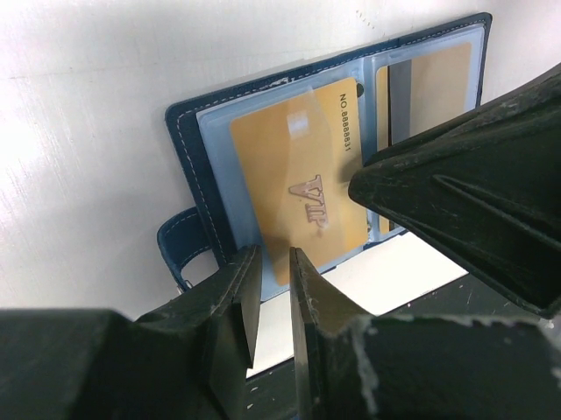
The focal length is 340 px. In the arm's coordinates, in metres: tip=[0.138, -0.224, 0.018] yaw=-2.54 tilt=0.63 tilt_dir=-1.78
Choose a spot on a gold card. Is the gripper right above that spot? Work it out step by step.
Gold card: at (296, 144)
Spot straight below the gripper: (269, 245)
Gap right in the picture ≈ 0.013 m
Gap up in the picture ≈ 0.045 m
Picture right, in the arm's axes = (cos(yaw), sin(yaw)) = (cos(-2.54), sin(-2.54)) = (-0.824, -0.566)
Picture up, in the arm's axes = (-sin(yaw), cos(yaw)) = (0.566, -0.824)
Move = gap right * picture right + gap up * picture up = 0.013 * (-0.824, -0.566) + 0.045 * (0.566, -0.824) = (0.015, -0.044) m
New position = tip + move = (0.138, -0.224) + (0.015, -0.044) = (0.153, -0.268) m
Distance to move = sqrt(0.015^2 + (-0.044)^2) = 0.046 m
Lined up (within 0.02 m)? 0.046 >= 0.02, so no
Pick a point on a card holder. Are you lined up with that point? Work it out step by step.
Card holder: at (199, 122)
Spot straight below the gripper: (269, 245)
Gap right in the picture ≈ -0.025 m
Gap up in the picture ≈ 0.057 m
Picture right, in the arm's axes = (cos(yaw), sin(yaw)) = (cos(-2.54), sin(-2.54)) = (-0.824, -0.566)
Picture up, in the arm's axes = (-sin(yaw), cos(yaw)) = (0.566, -0.824)
Move = gap right * picture right + gap up * picture up = -0.025 * (-0.824, -0.566) + 0.057 * (0.566, -0.824) = (0.053, -0.033) m
New position = tip + move = (0.138, -0.224) + (0.053, -0.033) = (0.191, -0.257) m
Distance to move = sqrt(0.053^2 + (-0.033)^2) = 0.062 m
Lined up (within 0.02 m)? 0.062 >= 0.02, so no
